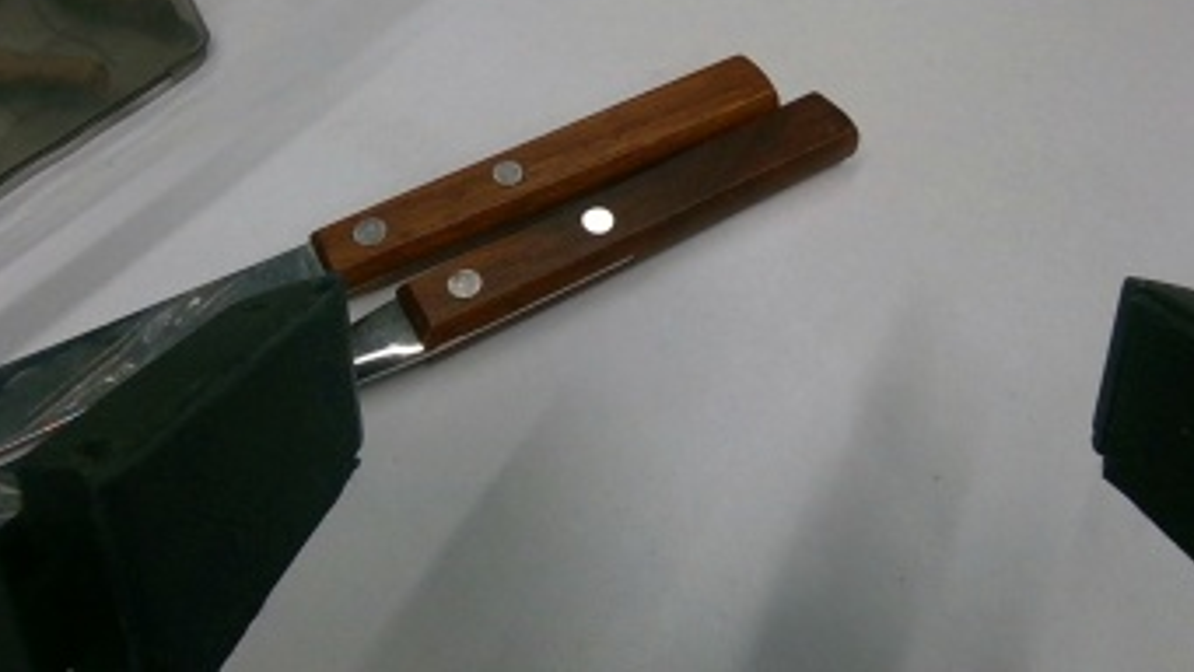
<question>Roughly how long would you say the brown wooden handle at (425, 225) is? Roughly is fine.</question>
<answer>About 10 cm</answer>
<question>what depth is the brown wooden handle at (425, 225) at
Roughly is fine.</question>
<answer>About 14 cm</answer>
